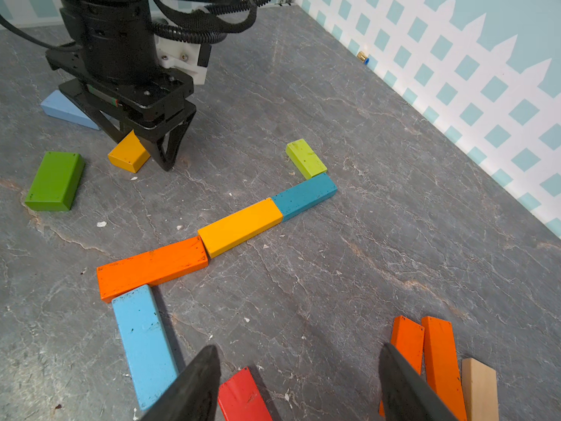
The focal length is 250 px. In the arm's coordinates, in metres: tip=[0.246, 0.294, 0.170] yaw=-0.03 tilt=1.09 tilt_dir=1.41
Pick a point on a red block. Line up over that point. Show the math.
Red block: at (247, 410)
Spot straight below the gripper: (256, 390)
Error right in the picture ≈ -0.006 m
Error up in the picture ≈ -0.012 m
Picture right, in the arm's axes = (cos(yaw), sin(yaw)) = (cos(-0.03), sin(-0.03)) = (1.000, -0.030)
Picture up, in the arm's axes = (-sin(yaw), cos(yaw)) = (0.030, 1.000)
Move = error right * picture right + error up * picture up = -0.006 * (1.000, -0.030) + (-0.012) * (0.030, 1.000) = (-0.006, -0.012) m
Target = tip + move = (0.246, 0.294) + (-0.006, -0.012) = (0.240, 0.282) m
Length of the move = sqrt((-0.006)^2 + (-0.012)^2) = 0.013 m
Lined up before moving (within 0.02 m)? 0.013 < 0.02, so yes
